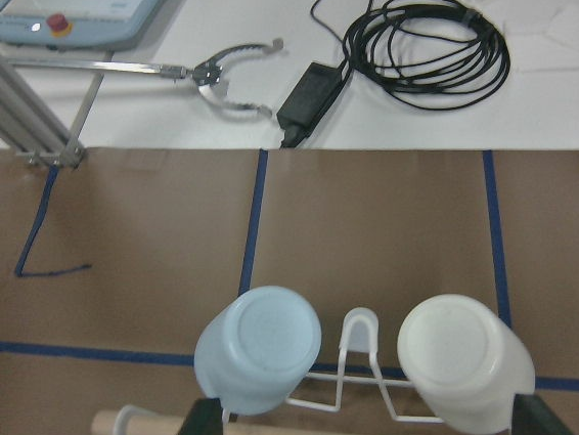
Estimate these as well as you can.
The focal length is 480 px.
What advance is still needed to bring the fingertips level with the cup at (258, 349), in mm? Tell me briefly. Answer: Roughly 112mm.
Tell me whether the cup at (258, 349) is left or right of the end effector. Tell me briefly. Answer: Easy: left.
